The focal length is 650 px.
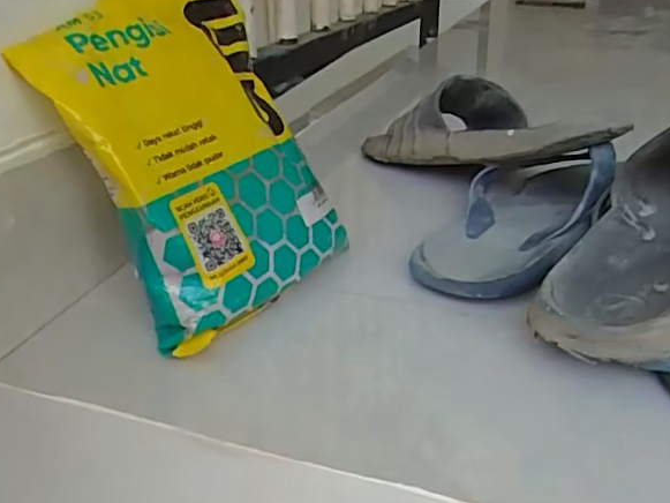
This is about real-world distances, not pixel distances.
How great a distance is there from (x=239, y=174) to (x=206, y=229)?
0.044m

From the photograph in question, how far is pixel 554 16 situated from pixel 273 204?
1.912 meters

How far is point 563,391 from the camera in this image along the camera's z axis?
1.046 ft

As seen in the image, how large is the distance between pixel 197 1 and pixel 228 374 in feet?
0.756

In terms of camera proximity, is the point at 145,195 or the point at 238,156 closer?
the point at 145,195

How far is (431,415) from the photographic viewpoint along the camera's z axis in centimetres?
31.0

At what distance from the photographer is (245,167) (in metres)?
0.376

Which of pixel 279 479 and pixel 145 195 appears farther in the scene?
pixel 145 195

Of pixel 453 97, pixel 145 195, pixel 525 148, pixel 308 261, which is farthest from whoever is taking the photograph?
pixel 453 97

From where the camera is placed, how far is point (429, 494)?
273 mm

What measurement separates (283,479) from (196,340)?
9.2 centimetres

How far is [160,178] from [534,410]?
214mm

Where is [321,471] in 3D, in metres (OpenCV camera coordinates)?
(-0.006, 0.092, 0.286)

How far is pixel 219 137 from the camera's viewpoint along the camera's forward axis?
0.367 m

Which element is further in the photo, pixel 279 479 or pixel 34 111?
pixel 34 111

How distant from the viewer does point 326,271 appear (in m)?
0.445

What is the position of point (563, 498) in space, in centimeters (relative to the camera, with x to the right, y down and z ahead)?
(9.1, 9.7, 26.8)

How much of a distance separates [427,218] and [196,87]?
8.99 inches

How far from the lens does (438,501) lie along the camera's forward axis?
10.69 inches

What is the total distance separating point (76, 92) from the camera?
318 millimetres

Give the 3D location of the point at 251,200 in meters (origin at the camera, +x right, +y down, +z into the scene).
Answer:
(-0.048, -0.030, 0.376)

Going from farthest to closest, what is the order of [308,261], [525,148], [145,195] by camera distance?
[525,148] > [308,261] > [145,195]

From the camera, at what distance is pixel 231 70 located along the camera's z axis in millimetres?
396
